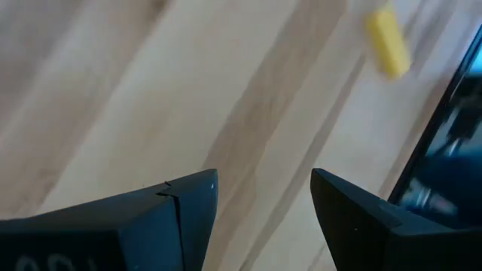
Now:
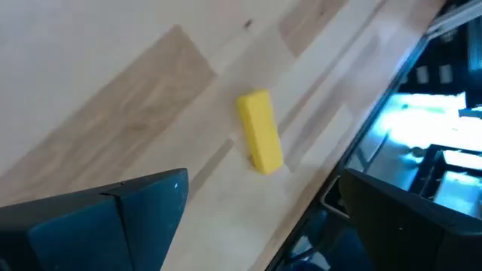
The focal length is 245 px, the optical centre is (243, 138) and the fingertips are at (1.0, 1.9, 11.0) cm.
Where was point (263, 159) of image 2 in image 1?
[395, 64]
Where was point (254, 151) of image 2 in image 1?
[386, 59]
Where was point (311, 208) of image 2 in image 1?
[438, 112]
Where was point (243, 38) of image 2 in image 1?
out of view
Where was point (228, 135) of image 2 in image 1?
[361, 50]
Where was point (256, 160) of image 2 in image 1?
[387, 67]
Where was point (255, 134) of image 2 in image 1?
[385, 43]
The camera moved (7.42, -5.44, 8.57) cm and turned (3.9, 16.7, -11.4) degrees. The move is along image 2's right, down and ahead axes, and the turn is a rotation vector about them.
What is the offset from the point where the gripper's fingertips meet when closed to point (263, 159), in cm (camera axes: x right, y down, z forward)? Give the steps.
In image 1: (395, 64)
Lens distortion: small
With the camera's turn undone = (395, 64) rotated by (-3.9, -16.7, 11.4) degrees = (316, 110)
Shift in x = 316 - 263 = 53 px
Pixels from centre = 316 - 243 = 73 px
Depth = (focal length · move right - pixels from centre · move ahead) / shift = (245 · 7.42 - 73 · 8.57) / 53 = (1817.9 - 625.61) / 53 = 1192.29 / 53 = 22.5 cm
Right of the camera = (x - centre x) · depth / focal length = (263 - 243) · 22.5 / 245 = 1.8 cm
Down from the camera = (y - centre y) · depth / focal length = (159 - 138) · 22.5 / 245 = 1.9 cm
Offset = (right, down, depth) - fingertips = (1.8, 1.9, 22.5) - (1.0, 1.9, 11.0) = (0.8, 0.0, 11.5) cm
Between the fingers? no
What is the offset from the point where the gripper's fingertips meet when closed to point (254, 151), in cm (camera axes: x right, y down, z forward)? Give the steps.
In image 1: (386, 59)
Lens distortion: small
With the camera's turn undone = (386, 59) rotated by (-3.9, -16.7, 11.4) degrees = (310, 104)
Shift in x = 310 - 254 = 56 px
Pixels from centre = 310 - 243 = 67 px
Depth = (focal length · move right - pixels from centre · move ahead) / shift = (245 · 7.42 - 67 · 8.57) / 56 = (1817.9 - 574.19) / 56 = 1243.71 / 56 = 22.2 cm
Right of the camera = (x - centre x) · depth / focal length = (254 - 243) · 22.2 / 245 = 1.0 cm
Down from the camera = (y - centre y) · depth / focal length = (151 - 138) · 22.2 / 245 = 1.2 cm
Offset = (right, down, depth) - fingertips = (1.0, 1.2, 22.2) - (1.0, 1.9, 11.0) = (0.0, -0.7, 11.2) cm
Between the fingers? no
